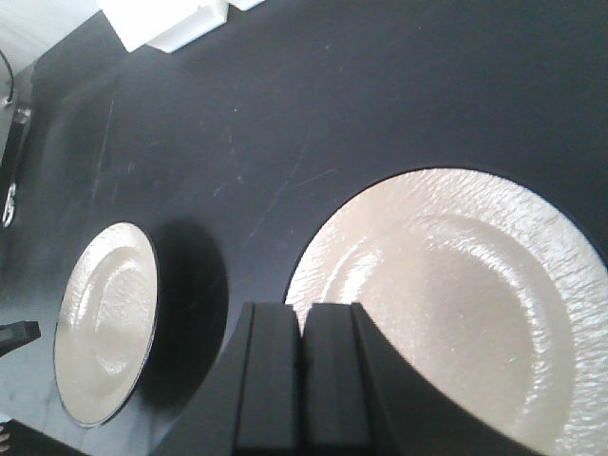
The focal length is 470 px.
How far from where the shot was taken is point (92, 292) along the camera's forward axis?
1.910 ft

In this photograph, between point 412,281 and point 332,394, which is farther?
point 412,281

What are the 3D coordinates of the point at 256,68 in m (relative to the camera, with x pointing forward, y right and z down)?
(0.535, -0.053, -0.164)

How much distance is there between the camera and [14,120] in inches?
40.51

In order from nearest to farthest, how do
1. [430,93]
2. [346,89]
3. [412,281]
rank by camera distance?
1. [412,281]
2. [430,93]
3. [346,89]

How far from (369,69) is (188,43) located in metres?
0.333

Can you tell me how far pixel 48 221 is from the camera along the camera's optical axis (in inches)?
31.46

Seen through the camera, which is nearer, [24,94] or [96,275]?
[96,275]

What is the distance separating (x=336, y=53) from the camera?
0.457 meters

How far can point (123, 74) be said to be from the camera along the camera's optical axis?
0.764 metres

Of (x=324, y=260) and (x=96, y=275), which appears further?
(x=96, y=275)

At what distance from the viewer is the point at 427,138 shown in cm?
36.7

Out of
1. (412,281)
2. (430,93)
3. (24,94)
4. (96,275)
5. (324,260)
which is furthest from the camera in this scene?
(24,94)

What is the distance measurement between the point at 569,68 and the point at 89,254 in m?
0.535

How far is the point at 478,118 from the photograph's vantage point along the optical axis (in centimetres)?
34.4

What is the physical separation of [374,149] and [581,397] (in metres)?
0.234

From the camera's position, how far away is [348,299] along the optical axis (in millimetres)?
339

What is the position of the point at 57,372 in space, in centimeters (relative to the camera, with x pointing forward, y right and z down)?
(54.7, -28.4, 18.5)

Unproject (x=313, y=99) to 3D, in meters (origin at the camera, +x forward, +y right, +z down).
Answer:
(0.462, 0.009, -0.112)

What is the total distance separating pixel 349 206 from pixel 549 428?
177mm

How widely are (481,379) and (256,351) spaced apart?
214mm

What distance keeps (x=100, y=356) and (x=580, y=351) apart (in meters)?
0.488

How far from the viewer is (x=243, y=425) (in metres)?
0.075
